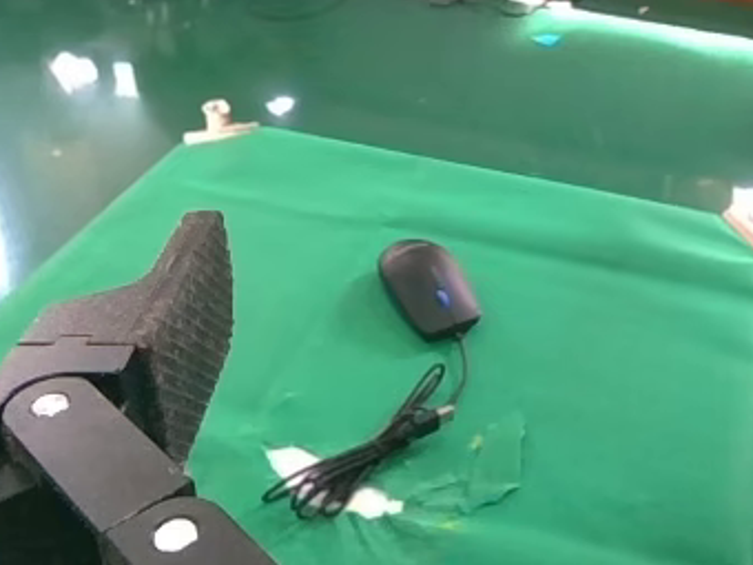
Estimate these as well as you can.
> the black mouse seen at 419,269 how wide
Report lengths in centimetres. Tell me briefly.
Something like 5.6 centimeters.
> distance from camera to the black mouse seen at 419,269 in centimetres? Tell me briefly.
Estimated at 76.1 centimeters.
